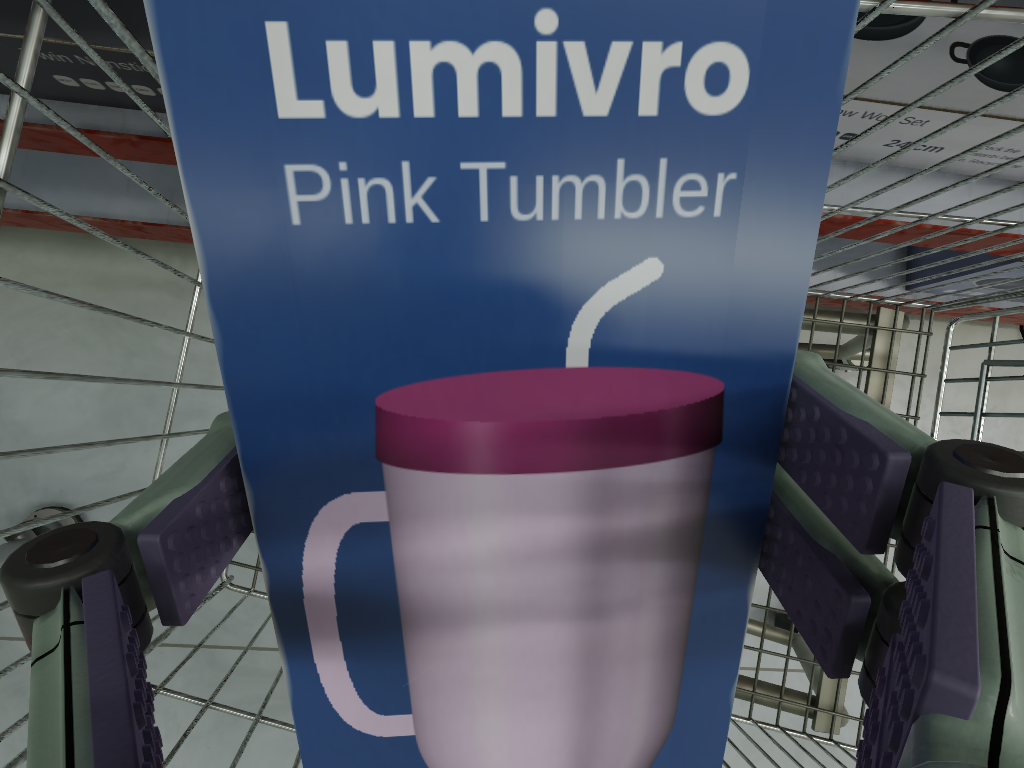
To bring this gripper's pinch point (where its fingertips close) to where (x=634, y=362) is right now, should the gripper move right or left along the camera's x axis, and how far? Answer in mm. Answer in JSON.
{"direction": "right", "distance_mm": 22}

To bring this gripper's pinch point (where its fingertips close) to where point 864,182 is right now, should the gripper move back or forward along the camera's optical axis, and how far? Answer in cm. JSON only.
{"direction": "forward", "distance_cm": 46.3}

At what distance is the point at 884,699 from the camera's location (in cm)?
7.7

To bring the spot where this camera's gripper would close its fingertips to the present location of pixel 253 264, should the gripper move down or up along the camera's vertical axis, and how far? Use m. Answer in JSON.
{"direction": "up", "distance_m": 0.035}

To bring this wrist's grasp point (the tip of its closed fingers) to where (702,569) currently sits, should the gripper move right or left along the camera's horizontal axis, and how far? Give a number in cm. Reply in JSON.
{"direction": "right", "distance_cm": 4.0}

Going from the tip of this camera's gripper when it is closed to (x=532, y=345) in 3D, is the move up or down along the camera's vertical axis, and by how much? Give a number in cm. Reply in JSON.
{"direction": "up", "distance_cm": 2.2}

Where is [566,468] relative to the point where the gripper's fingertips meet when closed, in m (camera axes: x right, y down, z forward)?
(0.010, 0.000, -0.019)

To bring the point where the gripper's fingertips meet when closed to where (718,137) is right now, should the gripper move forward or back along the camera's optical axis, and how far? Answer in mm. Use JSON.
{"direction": "back", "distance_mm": 38}

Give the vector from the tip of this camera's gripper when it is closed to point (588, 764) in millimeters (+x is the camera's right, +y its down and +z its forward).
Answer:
(18, 77, 13)

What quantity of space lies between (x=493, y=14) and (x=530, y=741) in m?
0.147

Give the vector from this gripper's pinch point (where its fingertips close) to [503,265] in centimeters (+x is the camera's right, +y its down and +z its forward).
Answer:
(-0.2, -3.5, -3.4)

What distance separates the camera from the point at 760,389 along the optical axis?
0.108 metres

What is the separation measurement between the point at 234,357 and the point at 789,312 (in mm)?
96

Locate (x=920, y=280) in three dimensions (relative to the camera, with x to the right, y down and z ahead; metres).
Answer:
(0.346, -0.088, 0.495)

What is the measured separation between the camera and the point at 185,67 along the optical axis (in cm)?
8.2

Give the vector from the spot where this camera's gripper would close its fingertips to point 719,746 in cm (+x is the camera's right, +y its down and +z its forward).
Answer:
(5.1, 7.3, 1.4)

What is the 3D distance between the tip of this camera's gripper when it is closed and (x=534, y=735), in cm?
6.7

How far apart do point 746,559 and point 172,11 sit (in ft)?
0.447

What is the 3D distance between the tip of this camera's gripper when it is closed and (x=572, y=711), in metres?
0.062

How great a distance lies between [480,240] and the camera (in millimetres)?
94
